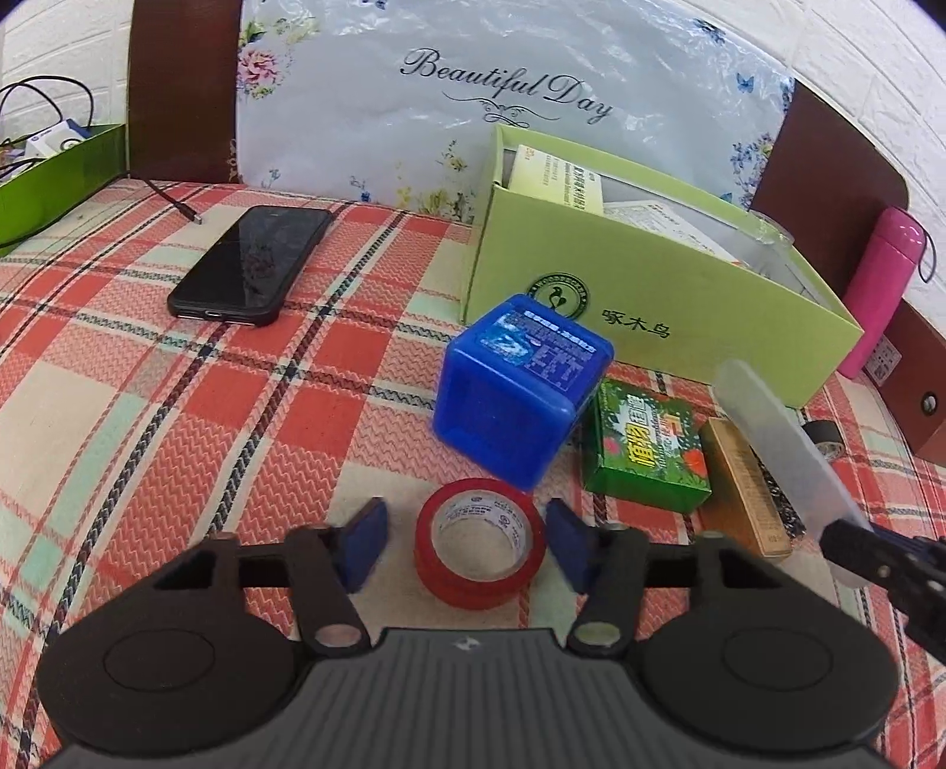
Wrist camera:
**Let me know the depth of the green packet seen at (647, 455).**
about 18.6 centimetres

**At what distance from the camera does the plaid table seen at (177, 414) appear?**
about 17.0 centimetres

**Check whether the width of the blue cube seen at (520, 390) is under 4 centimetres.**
no

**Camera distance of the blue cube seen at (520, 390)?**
about 15.2 centimetres

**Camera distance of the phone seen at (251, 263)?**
about 24.3 centimetres

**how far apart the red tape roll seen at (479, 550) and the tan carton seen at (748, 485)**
about 12.9 centimetres

